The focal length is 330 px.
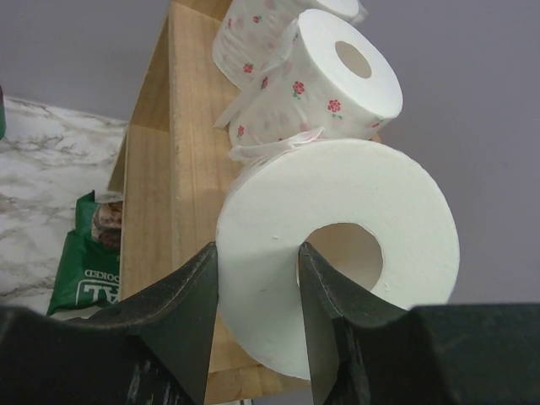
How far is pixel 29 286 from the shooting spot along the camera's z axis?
0.53 metres

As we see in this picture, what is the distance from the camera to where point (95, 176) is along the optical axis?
668mm

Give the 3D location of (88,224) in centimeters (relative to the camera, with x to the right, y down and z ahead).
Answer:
(-31.6, 3.4, 56.5)

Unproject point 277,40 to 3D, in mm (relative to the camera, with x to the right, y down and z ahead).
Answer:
(4, -149, 301)

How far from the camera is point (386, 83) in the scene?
265 millimetres

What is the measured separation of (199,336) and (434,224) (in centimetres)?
10.2

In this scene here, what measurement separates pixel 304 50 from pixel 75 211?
521 millimetres

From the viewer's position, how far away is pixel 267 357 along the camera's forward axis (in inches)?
5.73

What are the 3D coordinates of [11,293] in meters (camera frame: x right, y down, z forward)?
(-0.406, 0.138, 0.509)

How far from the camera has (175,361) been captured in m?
0.07

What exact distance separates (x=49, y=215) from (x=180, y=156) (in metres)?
0.46

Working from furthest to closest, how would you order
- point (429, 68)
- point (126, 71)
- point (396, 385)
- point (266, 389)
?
point (126, 71) → point (429, 68) → point (266, 389) → point (396, 385)

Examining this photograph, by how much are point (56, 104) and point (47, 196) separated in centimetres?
22.2

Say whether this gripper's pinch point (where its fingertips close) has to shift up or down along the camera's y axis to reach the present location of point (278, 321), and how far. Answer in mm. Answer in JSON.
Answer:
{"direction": "down", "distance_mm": 31}

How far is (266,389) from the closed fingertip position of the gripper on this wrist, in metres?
0.08

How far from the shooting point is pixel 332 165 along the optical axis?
128 millimetres

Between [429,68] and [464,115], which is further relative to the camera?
[429,68]

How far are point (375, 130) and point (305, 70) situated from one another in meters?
0.07

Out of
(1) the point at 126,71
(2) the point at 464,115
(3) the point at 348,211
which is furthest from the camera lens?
(1) the point at 126,71

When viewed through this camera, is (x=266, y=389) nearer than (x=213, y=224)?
Yes

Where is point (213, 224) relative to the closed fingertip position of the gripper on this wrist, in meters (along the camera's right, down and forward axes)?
(-0.039, -0.004, 0.106)

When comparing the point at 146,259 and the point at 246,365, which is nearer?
the point at 246,365

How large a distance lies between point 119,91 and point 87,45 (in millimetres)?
115

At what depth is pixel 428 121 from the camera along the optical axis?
1.421 feet

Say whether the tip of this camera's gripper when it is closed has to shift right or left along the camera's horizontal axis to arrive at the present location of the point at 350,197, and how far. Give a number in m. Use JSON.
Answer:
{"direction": "right", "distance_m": 0.037}

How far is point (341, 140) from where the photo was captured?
127 millimetres

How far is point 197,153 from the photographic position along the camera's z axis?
0.915ft
